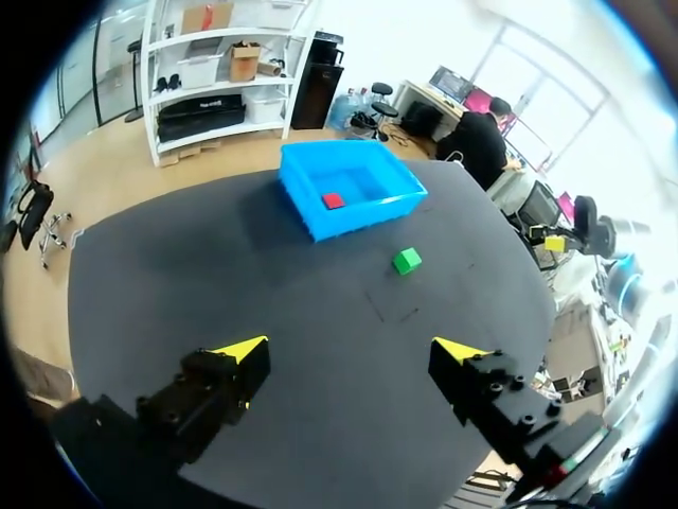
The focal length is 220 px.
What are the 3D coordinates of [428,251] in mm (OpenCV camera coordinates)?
(152, -15, 408)

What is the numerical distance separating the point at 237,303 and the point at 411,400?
262 mm

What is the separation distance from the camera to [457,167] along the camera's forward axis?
71.8 cm

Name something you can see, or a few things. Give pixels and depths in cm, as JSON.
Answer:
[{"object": "blue plastic box", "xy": [356, 221], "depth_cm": 34.2}, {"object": "red cube", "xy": [334, 200], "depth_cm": 34.6}, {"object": "green cube", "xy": [406, 259], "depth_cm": 33.9}]

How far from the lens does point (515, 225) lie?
1347 millimetres

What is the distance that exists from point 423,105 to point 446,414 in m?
2.908

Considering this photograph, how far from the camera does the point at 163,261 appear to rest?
0.768ft

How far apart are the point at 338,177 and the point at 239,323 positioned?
324mm

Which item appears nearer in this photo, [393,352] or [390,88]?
[393,352]

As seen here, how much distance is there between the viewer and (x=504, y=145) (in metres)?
1.312

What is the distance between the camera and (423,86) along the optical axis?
1.976 meters

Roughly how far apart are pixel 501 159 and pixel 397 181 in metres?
1.620

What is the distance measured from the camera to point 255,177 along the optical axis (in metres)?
0.367

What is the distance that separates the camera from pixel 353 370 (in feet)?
0.832

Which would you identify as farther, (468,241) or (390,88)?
(390,88)

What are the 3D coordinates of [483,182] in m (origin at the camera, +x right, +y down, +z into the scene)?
(1.245, -0.709, 1.709)

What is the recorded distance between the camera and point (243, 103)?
131.2 cm

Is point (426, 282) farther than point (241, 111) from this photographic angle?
No
